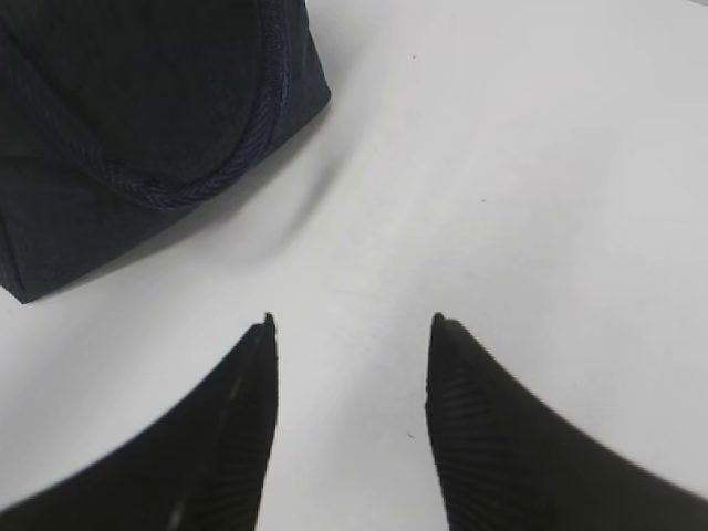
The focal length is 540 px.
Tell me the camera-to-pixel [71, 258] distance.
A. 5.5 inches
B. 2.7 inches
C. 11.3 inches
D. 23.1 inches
C
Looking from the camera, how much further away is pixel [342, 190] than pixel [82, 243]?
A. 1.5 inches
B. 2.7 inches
B
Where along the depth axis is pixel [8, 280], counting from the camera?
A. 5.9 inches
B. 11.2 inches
B
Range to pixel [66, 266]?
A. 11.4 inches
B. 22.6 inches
A
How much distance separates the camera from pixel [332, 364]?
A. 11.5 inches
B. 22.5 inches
A
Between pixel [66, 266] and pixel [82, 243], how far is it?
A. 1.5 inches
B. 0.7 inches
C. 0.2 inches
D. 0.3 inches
B
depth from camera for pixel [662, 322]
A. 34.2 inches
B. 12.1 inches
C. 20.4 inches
B
